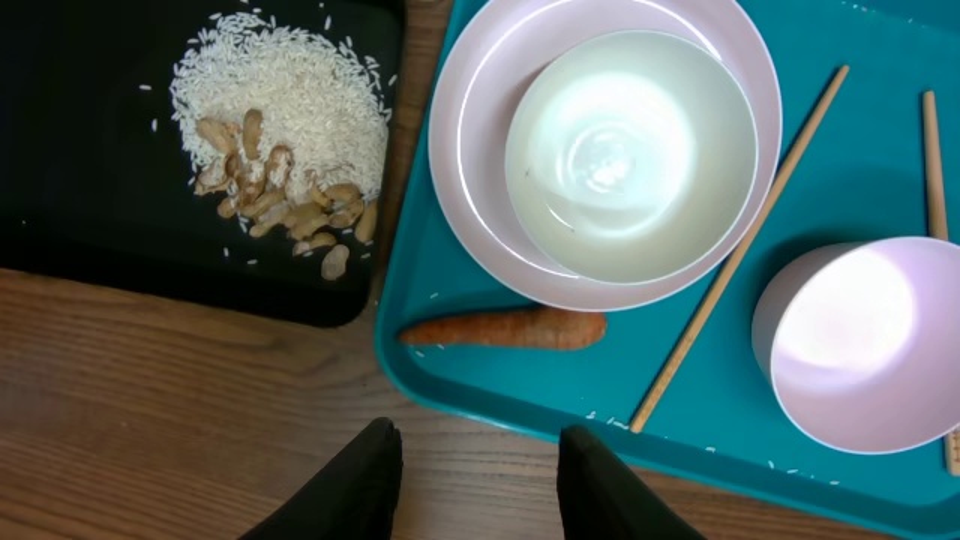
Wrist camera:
Q: If I wanted my jaws lined up with the teal tray at (851, 200), how far would I slide sideways? Reply in plain English.
A: It comes to 21.4cm to the right.
Q: Would moving the gripper 30cm in its pointing direction leave it still before the teal tray at (851, 200)?
A: no
